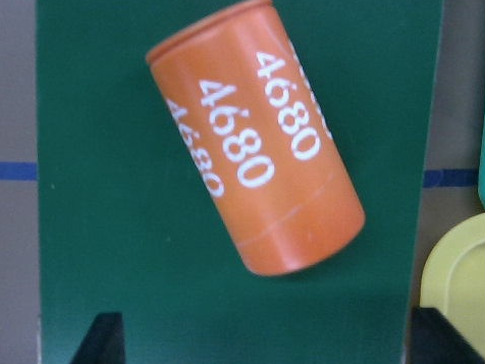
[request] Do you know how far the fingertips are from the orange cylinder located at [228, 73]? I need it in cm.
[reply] roughly 8.3 centimetres
